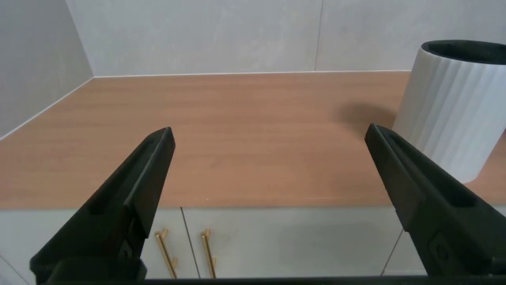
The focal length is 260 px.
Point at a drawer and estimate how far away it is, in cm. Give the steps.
Location: (281, 241)
Edge pixels: (192, 243), (395, 241)
Size in pixels = sqrt((395 - 192)^2 + (243 - 241)^2) = 203 px
Actual size: about 35.9 cm
Depth = focal length * actual size / size in pixels = 260 * 35.9 / 203 = 46.0 cm
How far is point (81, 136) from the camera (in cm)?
52.5
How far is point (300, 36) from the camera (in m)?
0.79
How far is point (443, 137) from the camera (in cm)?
35.7
